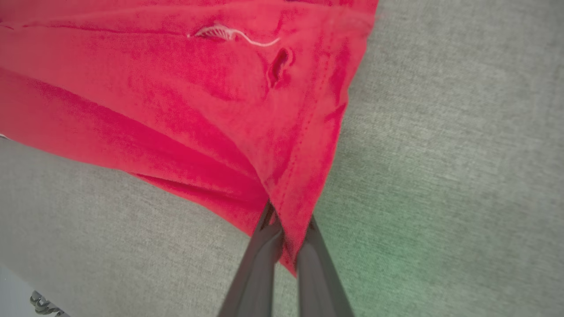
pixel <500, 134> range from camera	97 millimetres
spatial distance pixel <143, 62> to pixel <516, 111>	190 millimetres
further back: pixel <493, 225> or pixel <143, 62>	Pixel <143, 62>
